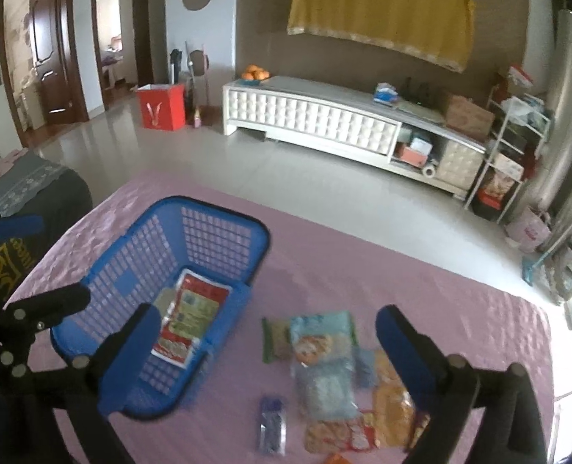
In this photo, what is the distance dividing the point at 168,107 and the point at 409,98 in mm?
1684

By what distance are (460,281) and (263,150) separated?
1.404 meters

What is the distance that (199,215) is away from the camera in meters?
0.344

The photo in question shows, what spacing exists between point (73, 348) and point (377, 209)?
1.331 metres

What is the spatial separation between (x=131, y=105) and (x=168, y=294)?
2.912m

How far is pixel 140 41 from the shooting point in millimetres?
2279

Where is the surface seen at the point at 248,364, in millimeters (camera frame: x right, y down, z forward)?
(-48, 177, 310)

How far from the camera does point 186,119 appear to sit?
185.1 cm

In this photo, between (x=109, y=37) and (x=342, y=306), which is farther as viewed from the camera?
(x=109, y=37)

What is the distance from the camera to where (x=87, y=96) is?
6.208 ft

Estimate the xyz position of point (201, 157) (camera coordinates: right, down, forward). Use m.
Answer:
(-0.521, -0.462, 1.506)

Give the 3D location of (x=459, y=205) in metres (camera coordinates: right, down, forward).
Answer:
(1.133, -0.171, 1.408)

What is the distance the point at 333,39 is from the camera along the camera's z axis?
1334 mm

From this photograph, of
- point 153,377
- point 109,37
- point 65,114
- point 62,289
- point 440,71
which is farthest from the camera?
point 109,37

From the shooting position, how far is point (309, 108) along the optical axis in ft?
4.636

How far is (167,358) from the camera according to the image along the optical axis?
292 millimetres

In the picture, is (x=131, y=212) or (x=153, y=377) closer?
(x=153, y=377)

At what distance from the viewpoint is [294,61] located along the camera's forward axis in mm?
1541

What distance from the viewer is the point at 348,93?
142.4 centimetres

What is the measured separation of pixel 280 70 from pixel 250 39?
339 mm

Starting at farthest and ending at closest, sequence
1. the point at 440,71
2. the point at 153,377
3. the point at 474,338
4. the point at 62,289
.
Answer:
the point at 440,71 > the point at 474,338 > the point at 153,377 > the point at 62,289

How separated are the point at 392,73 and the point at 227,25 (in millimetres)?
1223
